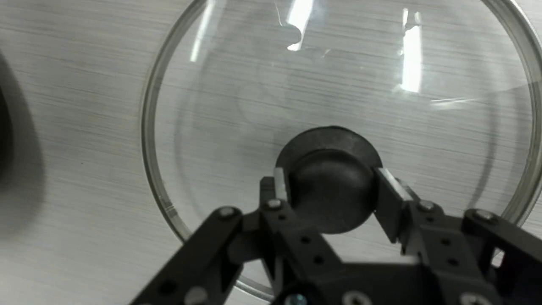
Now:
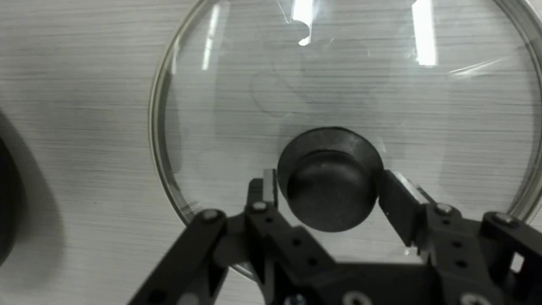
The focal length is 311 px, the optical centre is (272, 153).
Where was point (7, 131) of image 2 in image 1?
[7, 80]
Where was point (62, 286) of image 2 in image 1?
[33, 240]
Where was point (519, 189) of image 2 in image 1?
[471, 209]
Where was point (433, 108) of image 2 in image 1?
[407, 124]
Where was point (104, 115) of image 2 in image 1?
[106, 81]
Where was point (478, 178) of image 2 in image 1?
[437, 193]
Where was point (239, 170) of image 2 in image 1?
[224, 153]
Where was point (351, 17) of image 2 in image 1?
[348, 31]
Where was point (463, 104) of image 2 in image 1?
[434, 125]
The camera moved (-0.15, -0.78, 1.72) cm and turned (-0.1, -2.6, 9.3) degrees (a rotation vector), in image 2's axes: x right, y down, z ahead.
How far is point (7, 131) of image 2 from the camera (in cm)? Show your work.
Same point in image 1: (7, 80)
Lens distortion: small
Without the rotation = (7, 80) rotated by (0.1, 2.6, -9.3) degrees = (22, 123)
Disparity in x = 22 − 7 = 15 px
Pixels from centre = 22 − 272 = -250 px
Depth = (focal length × move right − pixels from centre × move ahead) / disparity = (311 × (-0.15) − (-250) × 1.72) / 15 = (-46.65 − (-430)) / 15 = 383.35 / 15 = 25.6 cm
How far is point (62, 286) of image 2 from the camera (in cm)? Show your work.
Same point in image 1: (33, 240)
Lens distortion: small
Without the rotation = (33, 240) rotated by (0.1, 2.6, -9.3) degrees = (71, 272)
Disparity in y = 272 − 286 = -14 px
Pixels from centre = 272 − 153 = 119 px
Depth = (focal length × move down − pixels from centre × move ahead) / disparity = (311 × (-0.78) − 119 × 1.72) / (-14) = (-242.58 − 204.68) / (-14) = -447.26 / (-14) = 31.9 cm
